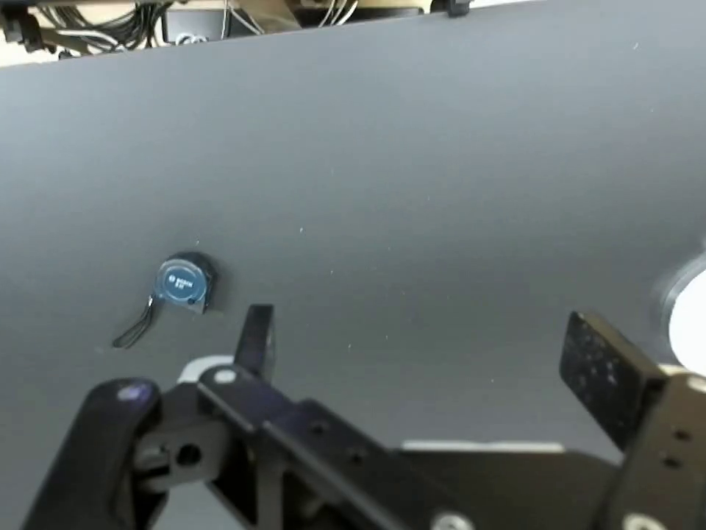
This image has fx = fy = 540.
[request] Between the spot at (643, 198) and the spot at (87, 448), which is further from where the shot was taken?
[reply] The spot at (643, 198).
[request] What is the distance between the camera and the blue label at (184, 283)?
[reply] Around 59.1 centimetres.
[request] What's the distance to the spot at (433, 466) from the camera position?
[reply] Around 9.3 centimetres.
[request] Give the range difference of the spot at (676, 271) relative to the spot at (264, 323).
[reply] Around 47.8 centimetres.
[request] What's the range from the camera to the spot at (495, 304)?
[reply] Around 63.2 centimetres.
[request] Work out how far the spot at (676, 271) is from the blue label at (184, 283).
[reply] Around 54.6 centimetres.
